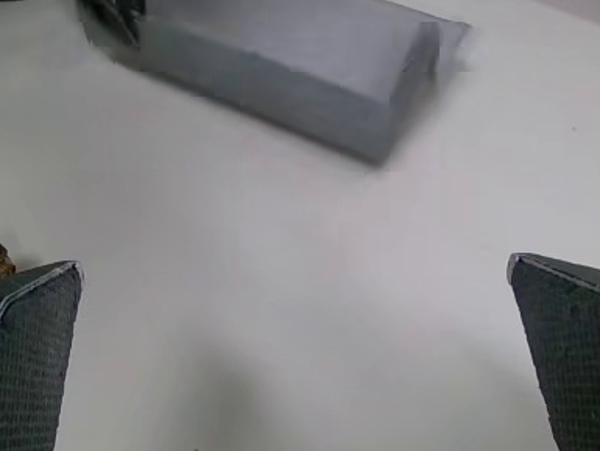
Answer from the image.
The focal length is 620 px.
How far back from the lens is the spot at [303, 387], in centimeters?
16.8

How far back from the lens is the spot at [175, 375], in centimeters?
16.7

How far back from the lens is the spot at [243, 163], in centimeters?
24.6

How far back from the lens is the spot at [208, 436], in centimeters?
15.4

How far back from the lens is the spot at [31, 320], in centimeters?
7.6

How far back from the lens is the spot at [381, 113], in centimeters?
24.1

